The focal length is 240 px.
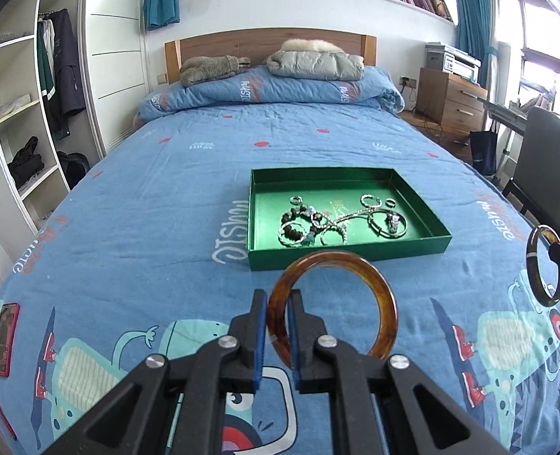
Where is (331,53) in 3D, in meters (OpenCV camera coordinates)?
(0.304, -1.018, 1.086)

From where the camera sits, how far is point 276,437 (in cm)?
15.0

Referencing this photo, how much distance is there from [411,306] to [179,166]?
0.575m

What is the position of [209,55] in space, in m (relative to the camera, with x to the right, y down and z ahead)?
(-0.507, -1.251, 1.327)

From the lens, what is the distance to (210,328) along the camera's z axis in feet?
0.764

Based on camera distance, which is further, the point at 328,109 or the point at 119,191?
the point at 328,109

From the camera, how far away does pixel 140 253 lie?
1.044 feet

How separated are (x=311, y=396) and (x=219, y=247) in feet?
0.738

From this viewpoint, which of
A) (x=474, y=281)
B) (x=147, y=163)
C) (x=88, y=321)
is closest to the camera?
(x=88, y=321)

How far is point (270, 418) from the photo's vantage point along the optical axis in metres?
0.165

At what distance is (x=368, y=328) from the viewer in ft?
0.748

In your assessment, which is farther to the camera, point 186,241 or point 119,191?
point 119,191

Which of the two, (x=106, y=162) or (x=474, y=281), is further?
(x=106, y=162)

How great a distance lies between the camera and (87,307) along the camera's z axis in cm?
23.9

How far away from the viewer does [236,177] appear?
1.586 feet

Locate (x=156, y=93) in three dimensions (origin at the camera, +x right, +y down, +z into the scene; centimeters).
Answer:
(-73.8, -81.0, 111.0)

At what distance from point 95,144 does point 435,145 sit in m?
1.776

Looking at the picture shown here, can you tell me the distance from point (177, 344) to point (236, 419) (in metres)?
0.103

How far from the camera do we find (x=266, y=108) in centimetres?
106.0

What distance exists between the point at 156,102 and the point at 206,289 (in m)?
1.273

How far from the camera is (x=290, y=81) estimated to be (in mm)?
1110

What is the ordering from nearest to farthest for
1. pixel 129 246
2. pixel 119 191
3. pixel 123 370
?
1. pixel 123 370
2. pixel 129 246
3. pixel 119 191

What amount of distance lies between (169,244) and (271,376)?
0.794 ft
